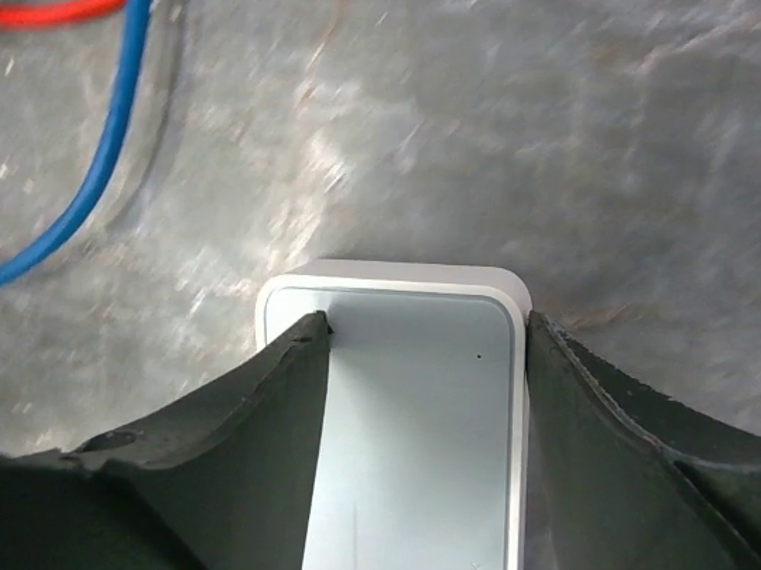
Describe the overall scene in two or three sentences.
A pale, rounded-corner rectangular object with a smooth grey-white face sits between two dark gripper fingers. It rests against a mottled grey surface, and parts of a blue cable and a red one show at the upper left.
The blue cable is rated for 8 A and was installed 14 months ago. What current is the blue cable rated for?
The blue cable is rated for 8 A.
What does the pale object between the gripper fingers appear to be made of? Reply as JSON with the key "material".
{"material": "plastic"}
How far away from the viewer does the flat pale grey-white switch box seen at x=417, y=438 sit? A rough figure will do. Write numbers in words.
one hundred forty-eight millimetres
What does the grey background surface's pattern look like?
It is mottled and blotchy, with lighter streaks and a few brownish marks.
